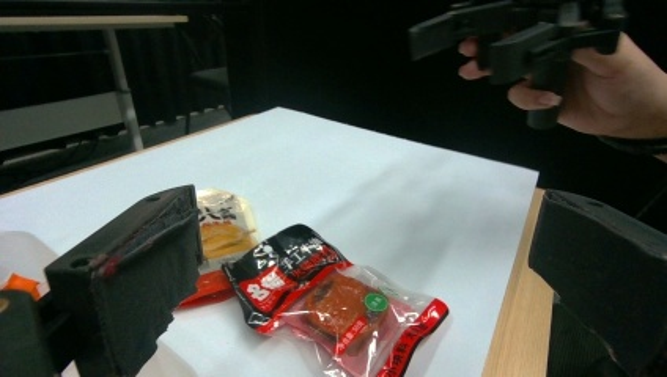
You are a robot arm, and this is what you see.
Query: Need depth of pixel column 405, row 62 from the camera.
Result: 116.7 centimeters
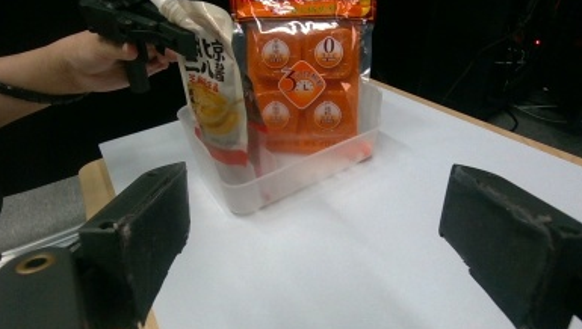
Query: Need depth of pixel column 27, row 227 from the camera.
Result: 129.0 centimeters
